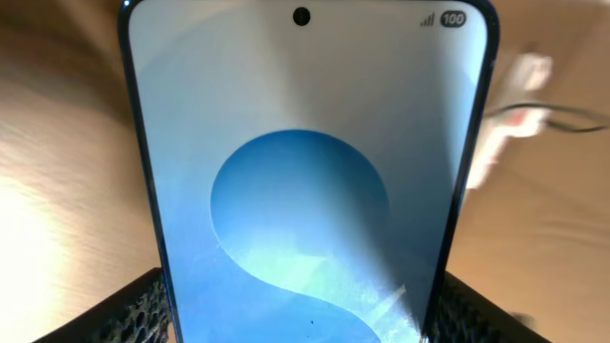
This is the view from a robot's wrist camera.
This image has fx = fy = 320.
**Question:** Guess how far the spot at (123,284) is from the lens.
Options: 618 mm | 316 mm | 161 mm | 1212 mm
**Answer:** 161 mm

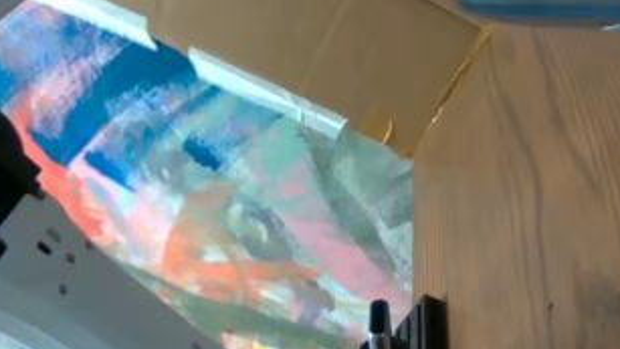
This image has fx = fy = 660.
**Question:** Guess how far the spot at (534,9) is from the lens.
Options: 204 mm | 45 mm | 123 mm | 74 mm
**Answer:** 74 mm

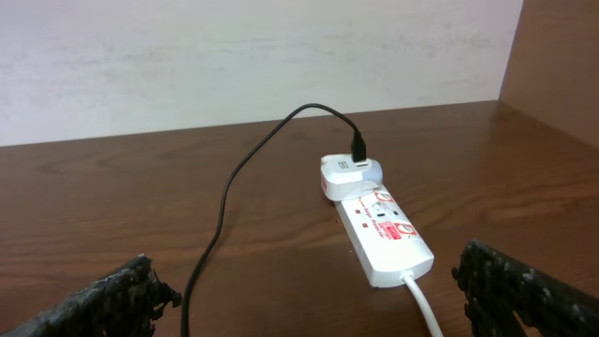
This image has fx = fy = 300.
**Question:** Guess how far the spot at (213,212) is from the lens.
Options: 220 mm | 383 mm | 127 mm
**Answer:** 383 mm

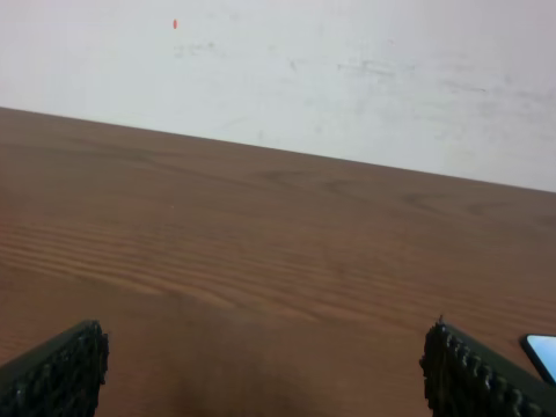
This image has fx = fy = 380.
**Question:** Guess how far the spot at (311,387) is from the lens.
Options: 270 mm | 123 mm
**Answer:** 270 mm

